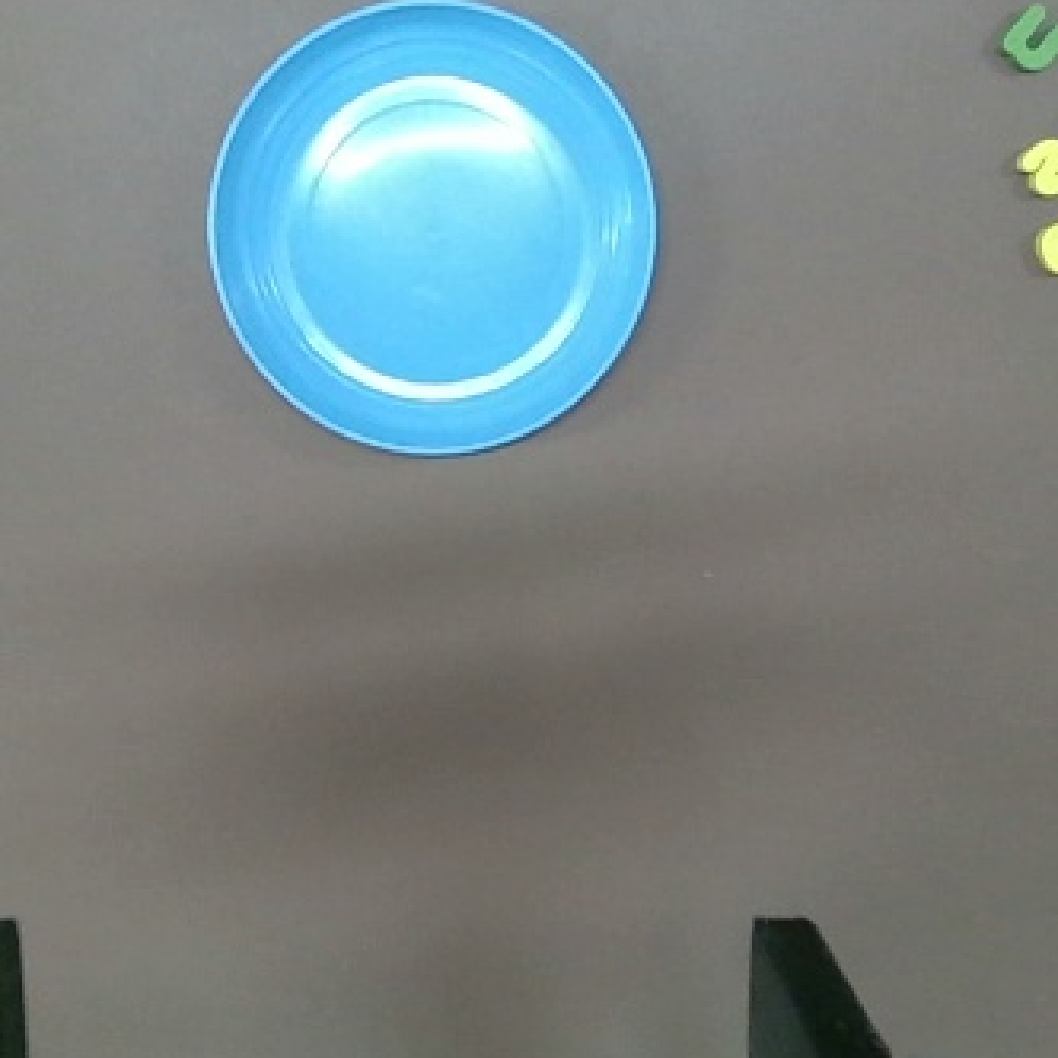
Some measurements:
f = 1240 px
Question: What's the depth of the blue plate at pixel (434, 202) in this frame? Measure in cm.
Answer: 55.9 centimeters

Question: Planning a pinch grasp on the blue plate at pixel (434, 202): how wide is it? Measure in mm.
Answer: 197 millimeters

